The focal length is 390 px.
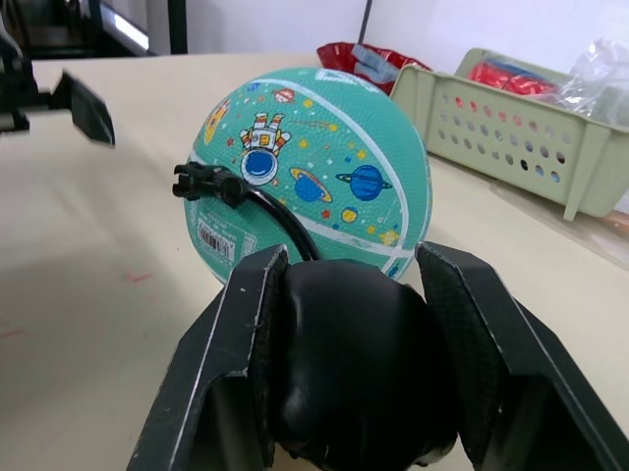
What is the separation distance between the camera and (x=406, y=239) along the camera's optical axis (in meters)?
0.22

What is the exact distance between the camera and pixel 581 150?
1.361 ft

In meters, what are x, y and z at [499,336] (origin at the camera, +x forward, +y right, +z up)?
(0.060, 0.028, -0.016)

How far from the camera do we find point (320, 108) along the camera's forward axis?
0.20m

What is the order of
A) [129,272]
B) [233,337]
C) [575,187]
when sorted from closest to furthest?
[233,337] → [129,272] → [575,187]

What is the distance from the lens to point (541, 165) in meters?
0.45

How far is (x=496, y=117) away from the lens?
456mm

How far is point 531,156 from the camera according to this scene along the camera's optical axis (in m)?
0.45

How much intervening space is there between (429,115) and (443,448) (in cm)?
48.8

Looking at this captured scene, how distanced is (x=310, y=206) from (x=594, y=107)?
1.432 feet

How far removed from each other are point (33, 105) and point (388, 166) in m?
0.26

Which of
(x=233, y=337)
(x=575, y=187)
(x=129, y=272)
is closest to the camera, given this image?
(x=233, y=337)

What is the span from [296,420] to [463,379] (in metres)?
0.03

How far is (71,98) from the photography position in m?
0.26

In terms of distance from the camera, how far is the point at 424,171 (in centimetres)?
22.7

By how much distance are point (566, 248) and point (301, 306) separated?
1.444 ft

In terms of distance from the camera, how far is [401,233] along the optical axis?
0.717 ft

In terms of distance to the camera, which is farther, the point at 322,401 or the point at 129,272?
the point at 129,272

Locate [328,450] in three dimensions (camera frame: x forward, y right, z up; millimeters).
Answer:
(63, 2, -36)

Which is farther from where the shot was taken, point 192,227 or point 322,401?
point 192,227

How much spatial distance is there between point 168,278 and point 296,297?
0.843 ft

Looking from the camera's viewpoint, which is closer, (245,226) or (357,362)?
(357,362)

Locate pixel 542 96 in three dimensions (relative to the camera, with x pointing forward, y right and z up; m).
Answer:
(0.492, 0.287, 0.175)
